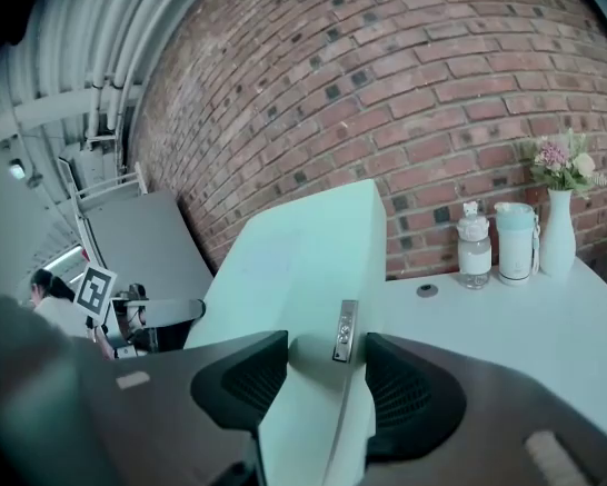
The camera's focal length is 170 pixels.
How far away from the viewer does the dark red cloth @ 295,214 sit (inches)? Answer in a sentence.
I can't spot any dark red cloth.
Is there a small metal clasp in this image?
Yep
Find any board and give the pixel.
301,259
